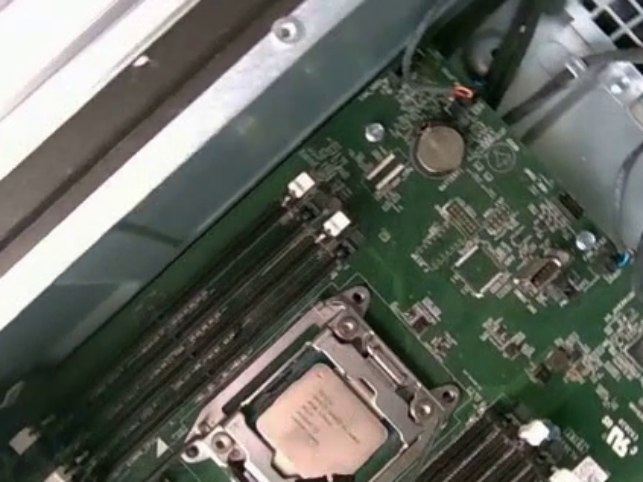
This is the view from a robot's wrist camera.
<question>I'm about to grab the chip seen at [315, 423]. How wide is it in centimeters?</question>
<answer>4.4</answer>
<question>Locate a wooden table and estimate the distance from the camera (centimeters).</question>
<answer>not in frame</answer>
